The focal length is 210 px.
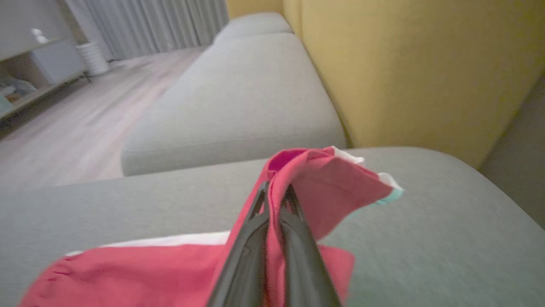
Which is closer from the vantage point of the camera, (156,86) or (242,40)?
(242,40)

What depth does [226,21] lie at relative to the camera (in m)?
2.910

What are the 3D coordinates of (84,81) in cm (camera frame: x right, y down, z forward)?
(-234.9, -111.3, 251.3)

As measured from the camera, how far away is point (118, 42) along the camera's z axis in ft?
9.780

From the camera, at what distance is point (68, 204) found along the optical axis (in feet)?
1.018

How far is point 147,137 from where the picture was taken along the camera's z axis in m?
0.492

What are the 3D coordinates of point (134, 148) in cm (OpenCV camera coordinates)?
(-32.4, -5.2, 48.7)

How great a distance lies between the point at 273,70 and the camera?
688 mm

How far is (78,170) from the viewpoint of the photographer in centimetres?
105.5

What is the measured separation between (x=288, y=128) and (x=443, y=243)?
1.089ft

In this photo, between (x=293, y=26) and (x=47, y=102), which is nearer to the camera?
(x=293, y=26)

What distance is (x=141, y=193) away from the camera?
0.310 metres

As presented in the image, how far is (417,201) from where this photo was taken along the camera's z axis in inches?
9.68

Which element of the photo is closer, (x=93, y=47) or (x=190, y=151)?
(x=190, y=151)

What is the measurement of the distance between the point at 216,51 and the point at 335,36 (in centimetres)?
64.5

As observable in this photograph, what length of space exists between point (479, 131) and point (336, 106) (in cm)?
32.6

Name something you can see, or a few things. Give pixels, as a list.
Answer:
- red shorts [324, 183]

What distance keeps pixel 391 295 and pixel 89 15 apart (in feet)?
14.173
